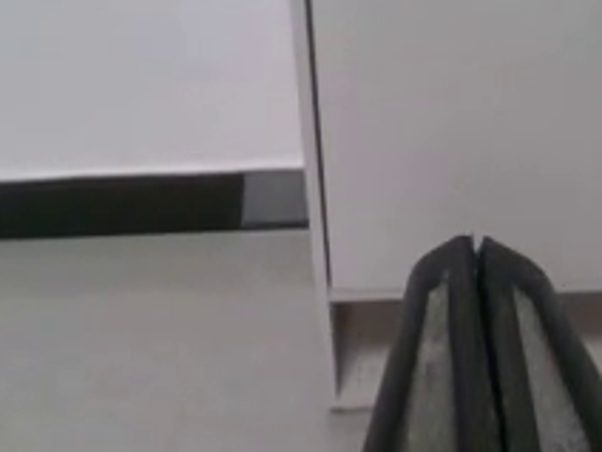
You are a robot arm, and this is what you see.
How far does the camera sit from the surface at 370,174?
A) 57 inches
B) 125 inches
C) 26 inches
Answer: C) 26 inches
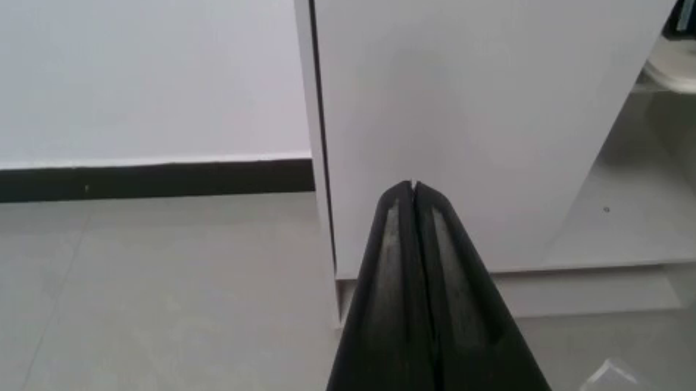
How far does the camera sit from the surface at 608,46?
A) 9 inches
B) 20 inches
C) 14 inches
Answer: C) 14 inches
